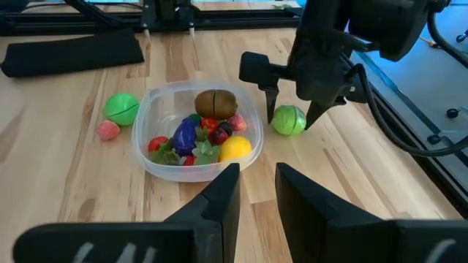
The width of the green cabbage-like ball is 2 inches.
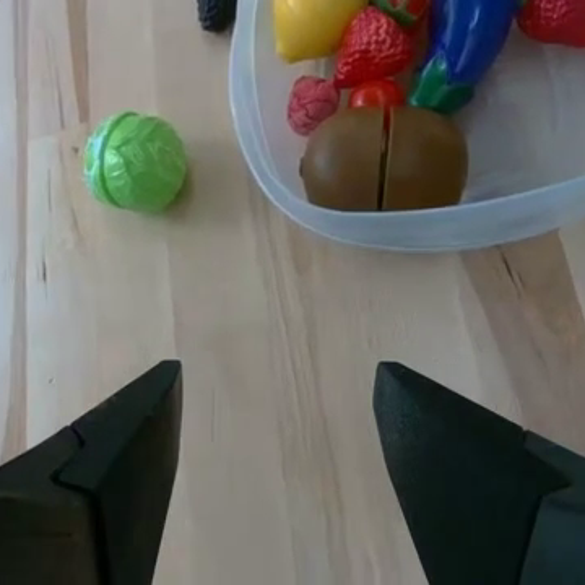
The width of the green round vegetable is 2 inches.
